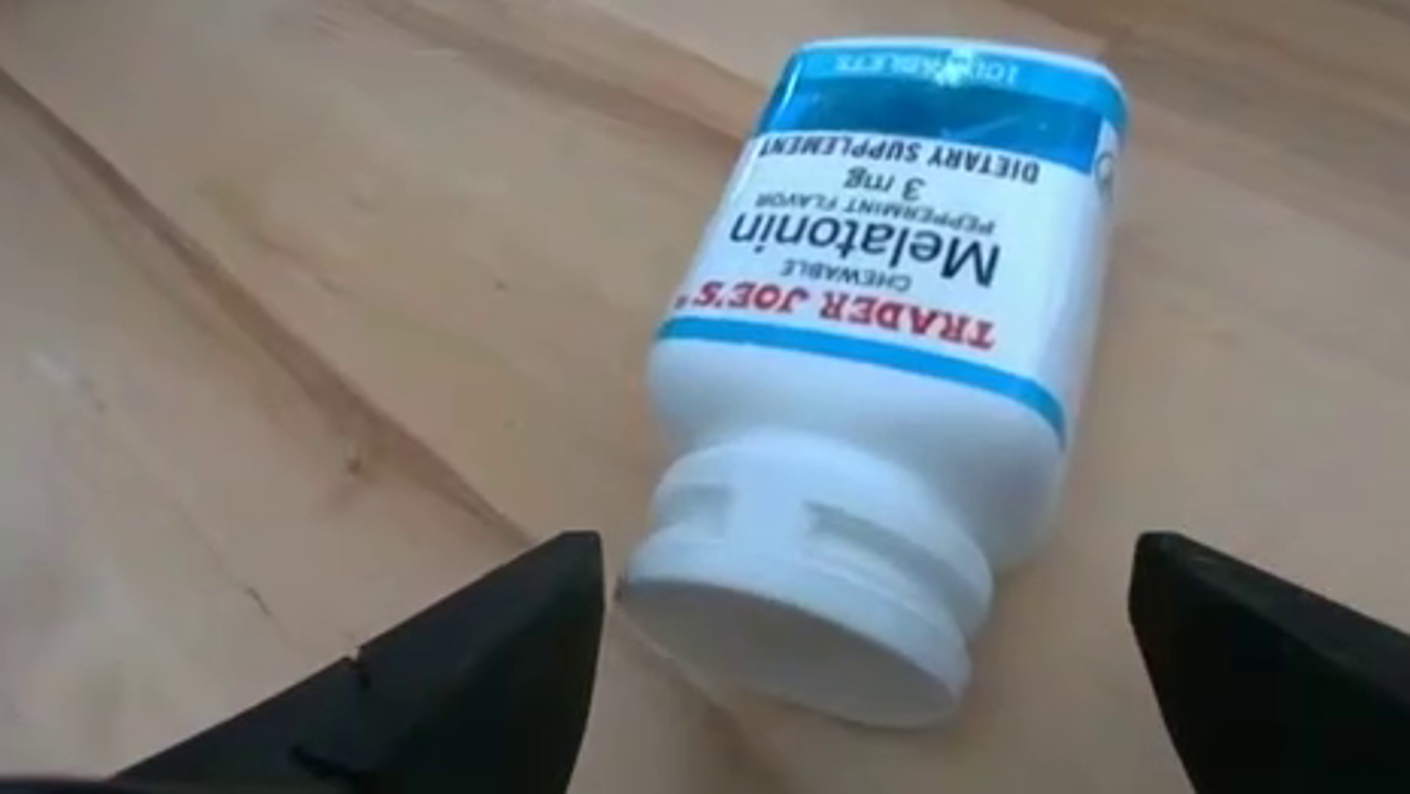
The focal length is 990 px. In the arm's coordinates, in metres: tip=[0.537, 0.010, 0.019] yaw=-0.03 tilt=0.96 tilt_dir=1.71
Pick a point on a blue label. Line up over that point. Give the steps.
Blue label: at (893, 277)
Where the gripper would land: (881, 566)
Gap right in the picture ≈ 0.005 m
Gap up in the picture ≈ 0.029 m
Picture right, in the arm's axes = (cos(yaw), sin(yaw)) = (cos(-0.03), sin(-0.03)) = (1.000, -0.030)
Picture up, in the arm's axes = (-sin(yaw), cos(yaw)) = (0.030, 1.000)
Move = gap right · picture right + gap up · picture up = 0.005 · (1.000, -0.030) + 0.029 · (0.030, 1.000) = (0.006, 0.029) m
Goal = tip + move = (0.537, 0.010) + (0.006, 0.029) = (0.543, 0.039) m
Distance to move = √(0.006² + 0.029²) = 0.030 m
Lined up before moving (within 0.02 m)? 0.030 ≥ 0.02, so no
